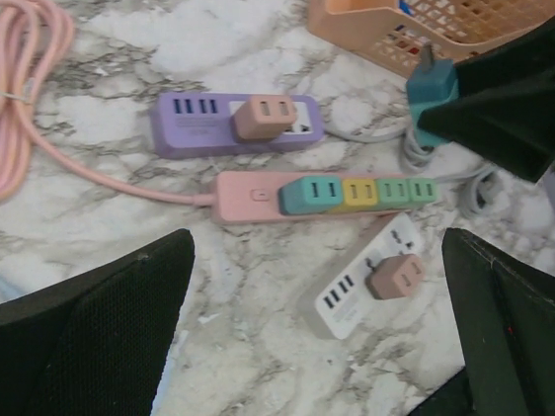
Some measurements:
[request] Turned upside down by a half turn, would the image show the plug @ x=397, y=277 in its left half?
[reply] yes
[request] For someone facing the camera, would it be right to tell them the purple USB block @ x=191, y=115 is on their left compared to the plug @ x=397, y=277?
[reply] no
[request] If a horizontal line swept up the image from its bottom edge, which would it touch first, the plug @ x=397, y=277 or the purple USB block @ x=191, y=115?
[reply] the plug
